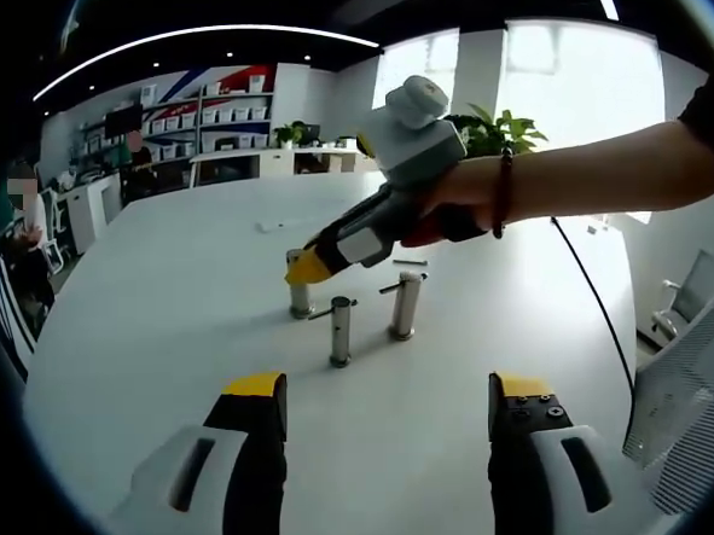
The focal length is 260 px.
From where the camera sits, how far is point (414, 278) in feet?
0.68

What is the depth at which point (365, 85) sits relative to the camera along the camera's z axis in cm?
403.2

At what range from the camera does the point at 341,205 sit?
0.62 metres

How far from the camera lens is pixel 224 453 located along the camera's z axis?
5.1cm

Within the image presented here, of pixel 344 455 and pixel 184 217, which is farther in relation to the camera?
pixel 184 217

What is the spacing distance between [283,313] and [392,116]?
209mm

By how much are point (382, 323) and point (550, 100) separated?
108.61 inches

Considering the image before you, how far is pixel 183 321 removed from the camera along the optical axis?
0.730 feet

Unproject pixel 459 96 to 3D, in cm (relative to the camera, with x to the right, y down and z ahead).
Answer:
(116.0, -203.3, 233.7)

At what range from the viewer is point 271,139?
4.70 meters

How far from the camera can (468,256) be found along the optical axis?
1.360 feet

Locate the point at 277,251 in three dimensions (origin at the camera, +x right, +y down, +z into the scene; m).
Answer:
(-0.122, -0.023, 0.376)

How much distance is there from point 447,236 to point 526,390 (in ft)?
0.50

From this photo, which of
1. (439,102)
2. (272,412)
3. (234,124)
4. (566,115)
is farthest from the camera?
(234,124)

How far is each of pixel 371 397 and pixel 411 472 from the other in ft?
0.22

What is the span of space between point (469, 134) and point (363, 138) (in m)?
0.75

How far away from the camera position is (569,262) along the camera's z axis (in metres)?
0.44

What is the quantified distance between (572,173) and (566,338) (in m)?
0.21

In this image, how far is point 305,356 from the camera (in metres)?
0.21

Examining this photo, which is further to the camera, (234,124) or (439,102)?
(234,124)

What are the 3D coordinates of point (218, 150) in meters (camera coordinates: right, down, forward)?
(-2.866, -2.323, 4.227)

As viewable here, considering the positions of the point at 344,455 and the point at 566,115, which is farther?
the point at 566,115

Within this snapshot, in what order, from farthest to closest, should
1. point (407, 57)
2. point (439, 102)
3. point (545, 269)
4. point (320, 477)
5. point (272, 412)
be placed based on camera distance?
point (407, 57)
point (545, 269)
point (439, 102)
point (320, 477)
point (272, 412)
